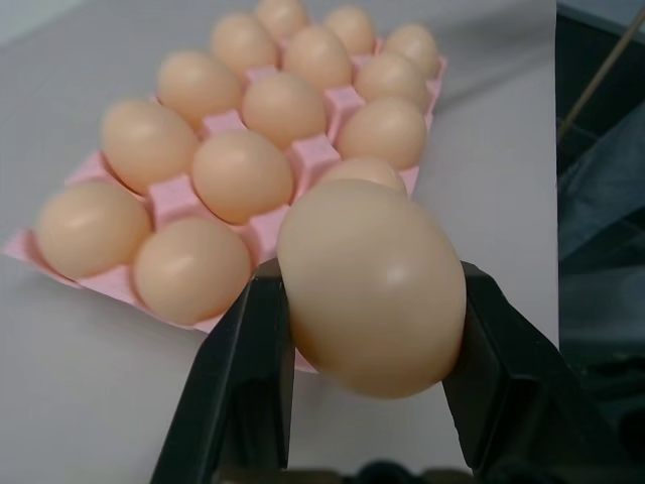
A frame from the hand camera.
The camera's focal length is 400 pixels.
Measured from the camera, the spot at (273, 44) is 0.225 m away.
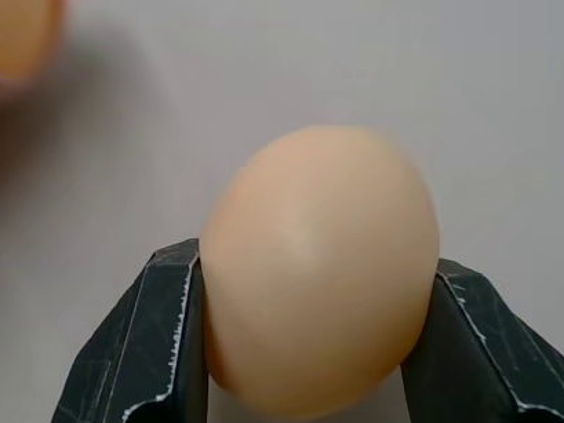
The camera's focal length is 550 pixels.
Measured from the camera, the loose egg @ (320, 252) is 0.073 m away.
